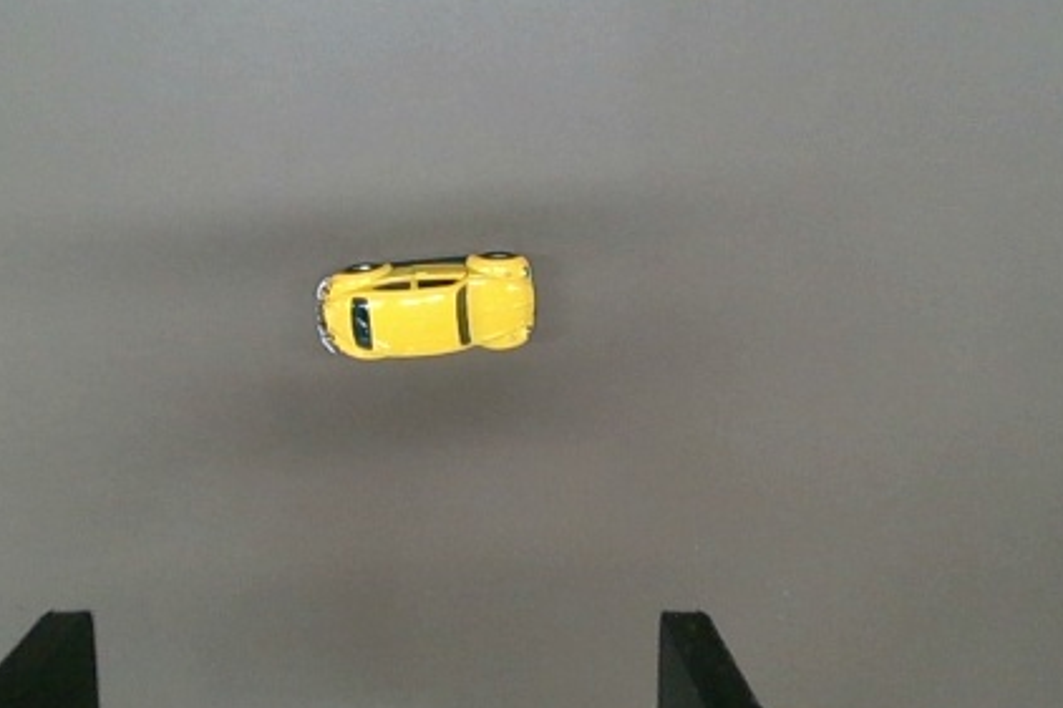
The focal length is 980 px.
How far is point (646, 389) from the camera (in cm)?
52.2
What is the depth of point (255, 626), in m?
0.545
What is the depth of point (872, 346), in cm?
52.1
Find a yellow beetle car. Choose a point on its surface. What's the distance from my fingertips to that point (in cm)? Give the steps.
Where the fingertips would meet: pixel (379, 634), depth: about 16.4 cm
Yellow beetle car: pixel (429, 306), depth: about 46.9 cm
Ahead = object depth - fingertip depth = 46.9 - 16.4 = 30.5 cm
Right of the fingertips: about 0.5 cm
Down from the fingertips: about -4.3 cm
Distance = sqrt(ahead^2 + right^2 + down^2) = sqrt(30.5^2 + 0.5^2 + (-4.3)^2) = 30.8 cm
